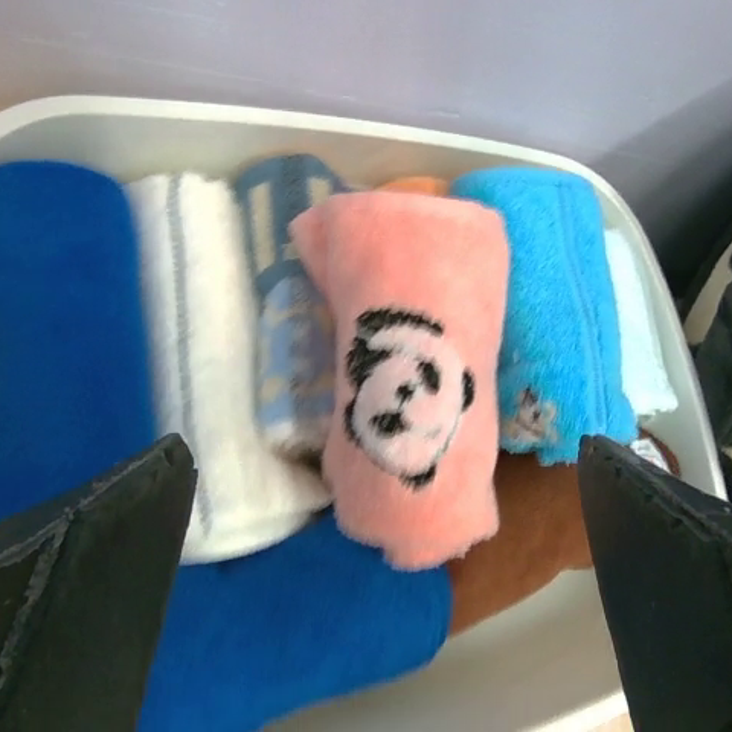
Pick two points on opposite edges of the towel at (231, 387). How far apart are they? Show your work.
Physical span ≈ 15.6 cm
Edges: (195, 176), (259, 548)
Span in pixels = √((259 - 195)² + (548 - 176)²) = 377 px
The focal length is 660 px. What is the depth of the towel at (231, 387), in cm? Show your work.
Depth = focal length × physical span / span in pixels = 660 × 15.6 / 377 = 27.3 cm
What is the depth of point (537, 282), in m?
0.283
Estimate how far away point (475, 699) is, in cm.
29.3
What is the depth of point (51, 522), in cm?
9.2
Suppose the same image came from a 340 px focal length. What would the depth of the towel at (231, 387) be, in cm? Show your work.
Depth = focal length × physical span / span in pixels = 340 × 15.6 / 377 = 14.1 cm
